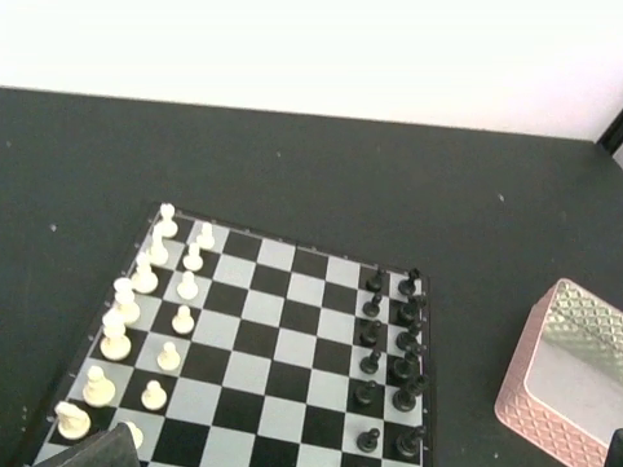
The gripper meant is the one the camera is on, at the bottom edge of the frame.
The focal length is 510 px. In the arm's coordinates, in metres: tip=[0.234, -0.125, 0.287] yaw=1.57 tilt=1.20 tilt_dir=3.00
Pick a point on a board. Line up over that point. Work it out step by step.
Board: at (248, 452)
Going straight down, the gripper lands: below the image
Gap right in the image ≈ -0.003 m
Gap up in the image ≈ 0.108 m
Image right, in the arm's axes = (cos(yaw), sin(yaw)) = (cos(1.57), sin(1.57)) = (0.001, 1.000)
Image up, in the arm's axes = (-sin(yaw), cos(yaw)) = (-1.000, 0.001)
Move = gap right * image right + gap up * image up = -0.003 * (0.001, 1.000) + 0.108 * (-1.000, 0.001) = (-0.108, -0.003) m
Goal = tip + move = (0.234, -0.125) + (-0.108, -0.003) = (0.126, -0.128) m
Distance to move = sqrt((-0.108)^2 + (-0.003)^2) = 0.108 m
Lined up before the move (within 0.02 m)? 0.108 >= 0.02, so no
